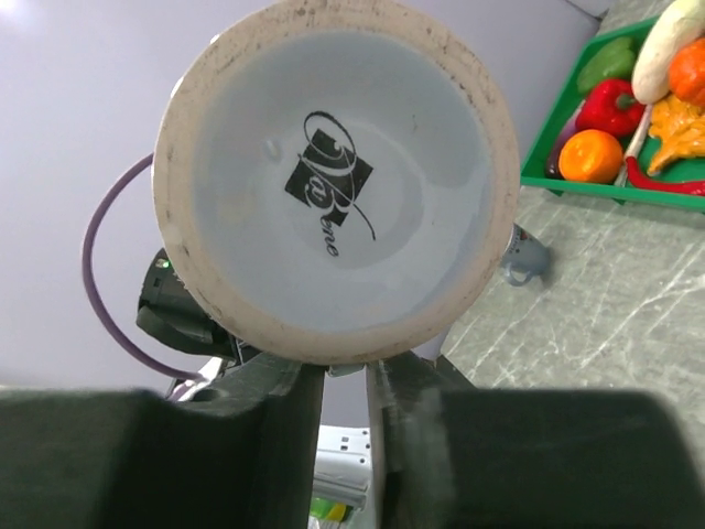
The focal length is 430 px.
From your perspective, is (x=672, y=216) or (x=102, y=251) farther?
(x=102, y=251)

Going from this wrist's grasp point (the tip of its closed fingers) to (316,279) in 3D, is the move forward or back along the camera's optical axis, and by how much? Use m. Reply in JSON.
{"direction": "back", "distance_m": 0.057}

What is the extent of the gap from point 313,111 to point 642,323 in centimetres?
51.4

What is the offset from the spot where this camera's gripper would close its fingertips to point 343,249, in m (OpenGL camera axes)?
(0.001, 0.021, 0.054)

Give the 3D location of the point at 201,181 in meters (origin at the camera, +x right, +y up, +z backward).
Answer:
(-0.031, 0.016, -0.084)

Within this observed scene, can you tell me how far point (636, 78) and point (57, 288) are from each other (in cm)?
89.3

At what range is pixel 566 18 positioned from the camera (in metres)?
0.797

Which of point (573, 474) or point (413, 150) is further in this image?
point (413, 150)

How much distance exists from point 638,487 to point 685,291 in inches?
20.84

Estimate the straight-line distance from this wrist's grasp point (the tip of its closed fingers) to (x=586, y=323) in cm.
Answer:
49.6

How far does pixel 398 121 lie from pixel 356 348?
0.049 m

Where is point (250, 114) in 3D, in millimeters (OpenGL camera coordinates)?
(-22, 30, -87)

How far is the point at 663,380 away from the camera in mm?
434

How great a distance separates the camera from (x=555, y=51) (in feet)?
2.635

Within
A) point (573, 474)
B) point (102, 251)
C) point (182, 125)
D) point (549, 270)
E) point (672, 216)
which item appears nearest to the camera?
point (573, 474)

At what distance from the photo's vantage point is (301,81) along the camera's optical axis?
3.44 inches

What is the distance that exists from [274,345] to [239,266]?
0.018 m

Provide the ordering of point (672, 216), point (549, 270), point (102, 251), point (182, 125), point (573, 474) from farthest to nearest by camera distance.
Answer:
point (102, 251), point (549, 270), point (672, 216), point (182, 125), point (573, 474)

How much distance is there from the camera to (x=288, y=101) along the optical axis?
8.9 cm

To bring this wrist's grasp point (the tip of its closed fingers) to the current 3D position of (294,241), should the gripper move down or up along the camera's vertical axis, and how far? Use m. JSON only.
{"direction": "up", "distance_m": 0.023}

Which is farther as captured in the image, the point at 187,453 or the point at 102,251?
the point at 102,251

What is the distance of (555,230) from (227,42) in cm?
66.9

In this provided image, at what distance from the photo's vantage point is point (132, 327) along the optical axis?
2.392 ft

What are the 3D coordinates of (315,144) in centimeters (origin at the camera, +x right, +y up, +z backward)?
(-1.0, 2.5, -9.3)

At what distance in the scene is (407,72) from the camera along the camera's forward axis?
0.288 ft

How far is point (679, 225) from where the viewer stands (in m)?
0.484

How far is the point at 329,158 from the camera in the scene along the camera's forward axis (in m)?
0.093
